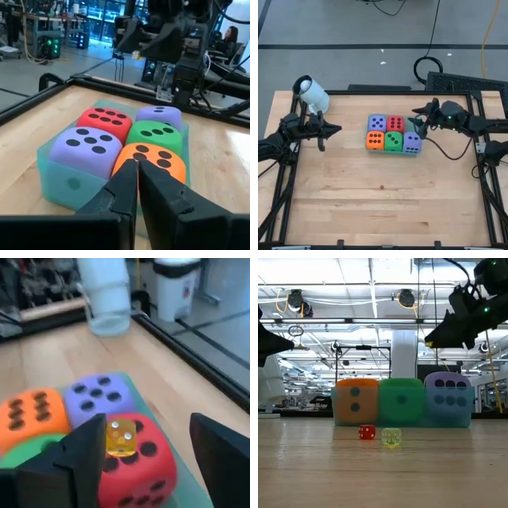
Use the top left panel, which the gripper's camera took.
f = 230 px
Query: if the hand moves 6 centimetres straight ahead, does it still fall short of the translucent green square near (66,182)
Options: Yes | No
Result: Yes
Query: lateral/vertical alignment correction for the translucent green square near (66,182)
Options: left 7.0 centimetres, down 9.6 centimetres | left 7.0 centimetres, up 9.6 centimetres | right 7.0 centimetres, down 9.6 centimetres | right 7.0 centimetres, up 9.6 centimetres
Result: left 7.0 centimetres, down 9.6 centimetres
